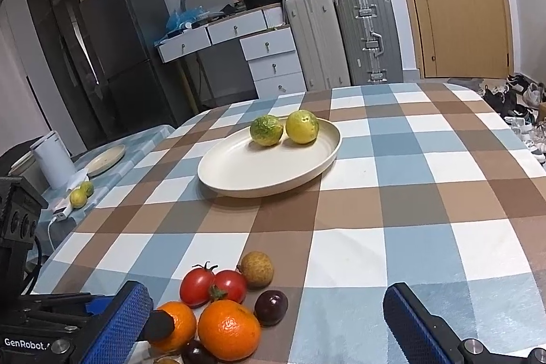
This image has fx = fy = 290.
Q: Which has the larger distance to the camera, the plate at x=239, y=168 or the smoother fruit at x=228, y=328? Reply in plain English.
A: Of the pair the plate at x=239, y=168 and the smoother fruit at x=228, y=328, the one farther out is the plate.
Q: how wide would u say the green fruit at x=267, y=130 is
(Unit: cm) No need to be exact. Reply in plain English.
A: From the image, the width of the green fruit at x=267, y=130 is estimated at 5 centimeters.
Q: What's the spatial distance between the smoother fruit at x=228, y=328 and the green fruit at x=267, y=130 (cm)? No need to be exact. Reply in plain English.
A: The distance from the smoother fruit at x=228, y=328 to the green fruit at x=267, y=130 is 29 centimeters.
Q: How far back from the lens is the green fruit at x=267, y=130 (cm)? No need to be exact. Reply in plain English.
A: The camera is separated from the green fruit at x=267, y=130 by 39 centimeters.
